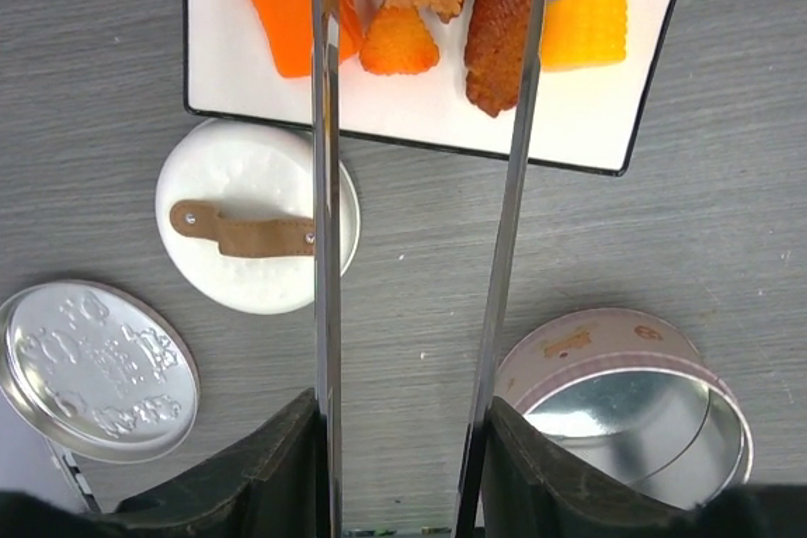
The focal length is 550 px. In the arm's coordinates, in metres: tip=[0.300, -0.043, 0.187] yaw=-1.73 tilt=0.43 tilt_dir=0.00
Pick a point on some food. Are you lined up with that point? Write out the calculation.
Food: pixel (399, 47)
Going straight down, the gripper lands at: (425, 229)
Gap right in the picture ≈ -0.013 m
Gap up in the picture ≈ 0.090 m
Picture right, in the arm's axes = (cos(yaw), sin(yaw)) = (cos(-1.73), sin(-1.73)) = (-0.159, -0.987)
Picture up, in the arm's axes = (-sin(yaw), cos(yaw)) = (0.987, -0.159)
Move = gap right × picture right + gap up × picture up = -0.013 × (-0.159, -0.987) + 0.090 × (0.987, -0.159) = (0.091, -0.001) m
Target = tip + move = (0.300, -0.043) + (0.091, -0.001) = (0.391, -0.044) m
Length of the move = √(0.091² + (-0.001)²) = 0.091 m
Lined up (within 0.02 m)? 0.091 ≥ 0.02, so no
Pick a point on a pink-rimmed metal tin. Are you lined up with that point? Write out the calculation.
Pink-rimmed metal tin: pixel (621, 385)
Going straight down, the gripper lands at: (425, 229)
Gap right in the picture ≈ 0.126 m
Gap up in the picture ≈ -0.095 m
Picture right, in the arm's axes = (cos(yaw), sin(yaw)) = (cos(-1.73), sin(-1.73)) = (-0.159, -0.987)
Picture up, in the arm's axes = (-sin(yaw), cos(yaw)) = (0.987, -0.159)
Move = gap right × picture right + gap up × picture up = 0.126 × (-0.159, -0.987) + (-0.095) × (0.987, -0.159) = (-0.114, -0.109) m
Target = tip + move = (0.300, -0.043) + (-0.114, -0.109) = (0.186, -0.152) m
Length of the move = √((-0.114)² + (-0.109)²) = 0.158 m
Lined up (within 0.02 m)? 0.158 ≥ 0.02, so no
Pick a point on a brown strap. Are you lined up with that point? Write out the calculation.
Brown strap: pixel (240, 238)
Going straight down, the gripper lands at: (425, 229)
Gap right in the picture ≈ -0.090 m
Gap up in the picture ≈ 0.004 m
Picture right, in the arm's axes = (cos(yaw), sin(yaw)) = (cos(-1.73), sin(-1.73)) = (-0.159, -0.987)
Picture up, in the arm's axes = (-sin(yaw), cos(yaw)) = (0.987, -0.159)
Move = gap right × picture right + gap up × picture up = -0.090 × (-0.159, -0.987) + 0.004 × (0.987, -0.159) = (0.018, 0.088) m
Target = tip + move = (0.300, -0.043) + (0.018, 0.088) = (0.318, 0.045) m
Length of the move = √(0.018² + 0.088²) = 0.090 m
Lined up (within 0.02 m)? 0.090 ≥ 0.02, so no
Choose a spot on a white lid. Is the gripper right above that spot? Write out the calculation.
White lid: pixel (246, 167)
Going straight down, the gripper lands at: (425, 229)
Gap right in the picture ≈ -0.090 m
Gap up in the picture ≈ 0.035 m
Picture right, in the arm's axes = (cos(yaw), sin(yaw)) = (cos(-1.73), sin(-1.73)) = (-0.159, -0.987)
Picture up, in the arm's axes = (-sin(yaw), cos(yaw)) = (0.987, -0.159)
Move = gap right × picture right + gap up × picture up = -0.090 × (-0.159, -0.987) + 0.035 × (0.987, -0.159) = (0.049, 0.083) m
Target = tip + move = (0.300, -0.043) + (0.049, 0.083) = (0.349, 0.040) m
Length of the move = √(0.049² + 0.083²) = 0.096 m
Lined up (within 0.02 m)? 0.096 ≥ 0.02, so no
